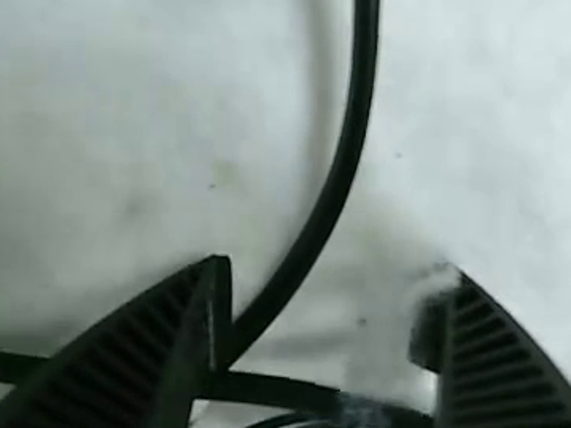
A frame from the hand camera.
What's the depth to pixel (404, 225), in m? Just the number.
0.12
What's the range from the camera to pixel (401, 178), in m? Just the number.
0.12
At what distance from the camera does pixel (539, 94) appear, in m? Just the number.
0.11
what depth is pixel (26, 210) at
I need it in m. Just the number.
0.12
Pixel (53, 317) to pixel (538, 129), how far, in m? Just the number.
0.09
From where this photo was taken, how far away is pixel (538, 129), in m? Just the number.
0.11
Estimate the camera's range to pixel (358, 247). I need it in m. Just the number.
0.12
